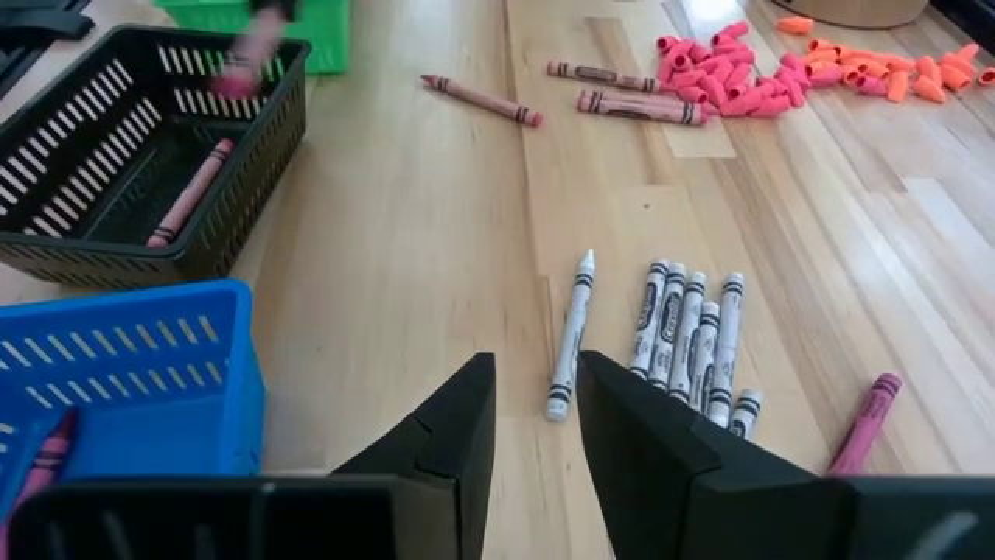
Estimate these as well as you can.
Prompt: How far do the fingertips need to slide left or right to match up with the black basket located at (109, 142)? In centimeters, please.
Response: left 21.8 cm

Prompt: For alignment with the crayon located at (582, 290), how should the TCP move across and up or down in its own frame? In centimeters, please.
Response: right 3.1 cm, then down 3.2 cm

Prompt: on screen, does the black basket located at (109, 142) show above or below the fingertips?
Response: above

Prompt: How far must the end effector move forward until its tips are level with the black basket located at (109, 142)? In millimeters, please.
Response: 183 mm

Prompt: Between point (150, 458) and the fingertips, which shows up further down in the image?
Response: point (150, 458)

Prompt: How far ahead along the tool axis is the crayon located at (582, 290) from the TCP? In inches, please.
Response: 5.1 in

